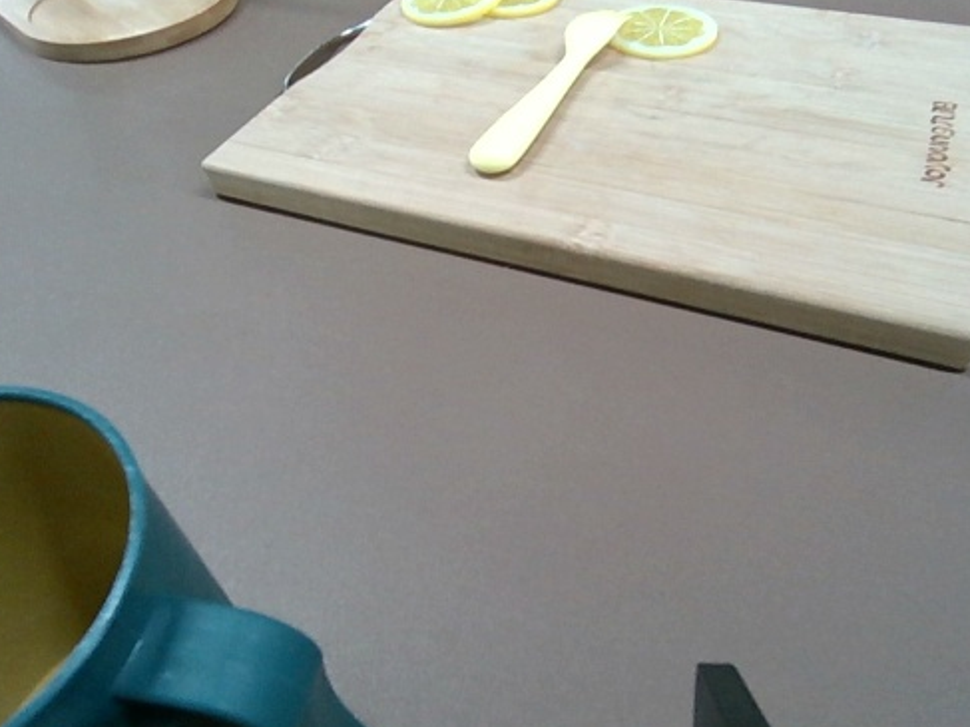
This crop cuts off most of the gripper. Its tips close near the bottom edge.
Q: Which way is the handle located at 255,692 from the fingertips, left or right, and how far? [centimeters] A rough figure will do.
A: left by 3 centimeters
